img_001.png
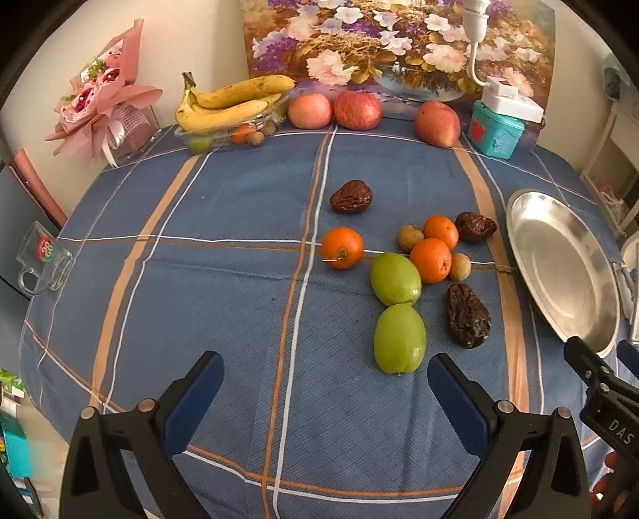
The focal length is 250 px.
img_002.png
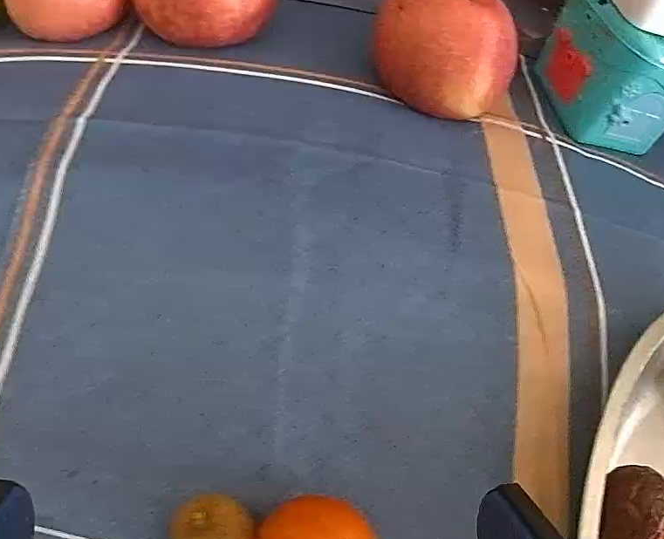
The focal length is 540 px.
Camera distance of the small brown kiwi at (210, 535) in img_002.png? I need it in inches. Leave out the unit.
5.3
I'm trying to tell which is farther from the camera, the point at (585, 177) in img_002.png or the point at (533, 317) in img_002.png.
point at (585, 177) in img_002.png
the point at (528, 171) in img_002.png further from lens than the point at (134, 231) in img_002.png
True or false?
true
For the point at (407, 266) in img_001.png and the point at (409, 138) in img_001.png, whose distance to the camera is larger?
point at (409, 138) in img_001.png
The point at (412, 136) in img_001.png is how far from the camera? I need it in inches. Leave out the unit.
12.9
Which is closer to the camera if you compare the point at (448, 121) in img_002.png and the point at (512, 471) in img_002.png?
point at (512, 471) in img_002.png
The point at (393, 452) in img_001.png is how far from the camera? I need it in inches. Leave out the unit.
5.7
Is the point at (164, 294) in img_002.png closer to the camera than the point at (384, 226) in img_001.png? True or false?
true
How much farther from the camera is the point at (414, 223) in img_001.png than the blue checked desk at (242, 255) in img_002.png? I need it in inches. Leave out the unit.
1.5
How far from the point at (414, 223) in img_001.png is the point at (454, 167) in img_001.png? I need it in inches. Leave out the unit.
5.4
